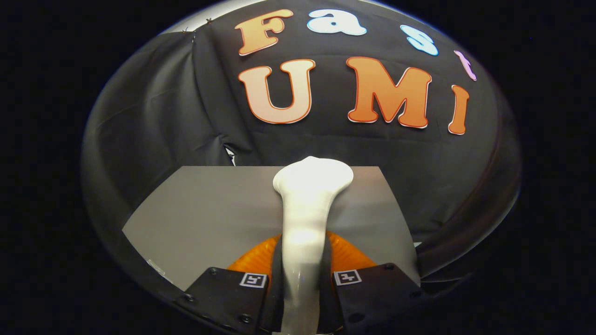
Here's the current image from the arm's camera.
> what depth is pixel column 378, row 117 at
~48.1 cm.
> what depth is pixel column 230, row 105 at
~64.7 cm.
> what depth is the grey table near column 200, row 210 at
~20.4 cm.
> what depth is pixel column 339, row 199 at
~21.5 cm.
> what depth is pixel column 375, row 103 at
~45.4 cm.
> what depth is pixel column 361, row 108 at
~48.4 cm.
